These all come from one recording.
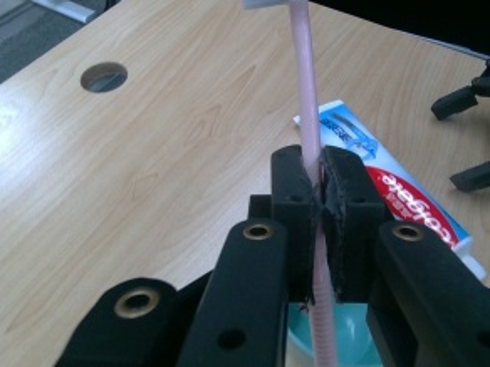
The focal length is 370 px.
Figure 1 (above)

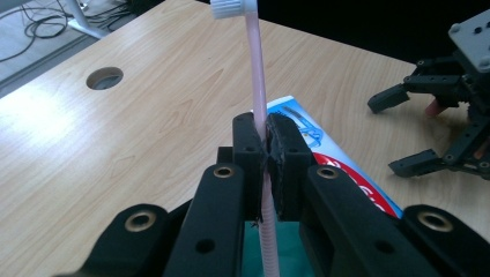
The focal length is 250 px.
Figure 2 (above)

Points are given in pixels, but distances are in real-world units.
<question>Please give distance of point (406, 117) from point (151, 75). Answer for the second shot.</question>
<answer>The distance is about 13.3 in.</answer>
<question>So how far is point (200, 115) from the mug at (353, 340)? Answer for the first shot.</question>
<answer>About 10.1 in.</answer>
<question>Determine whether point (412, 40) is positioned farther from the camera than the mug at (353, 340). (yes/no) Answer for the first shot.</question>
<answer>yes</answer>
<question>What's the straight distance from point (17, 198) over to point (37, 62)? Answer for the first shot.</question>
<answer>It comes to 7.1 in.</answer>
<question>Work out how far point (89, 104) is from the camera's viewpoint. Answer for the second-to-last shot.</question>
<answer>Maybe 15.5 in.</answer>
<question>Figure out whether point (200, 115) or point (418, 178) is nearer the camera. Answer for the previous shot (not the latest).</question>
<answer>Closer: point (418, 178)</answer>
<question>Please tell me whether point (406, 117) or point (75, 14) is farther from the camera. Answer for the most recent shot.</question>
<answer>That's point (75, 14).</answer>
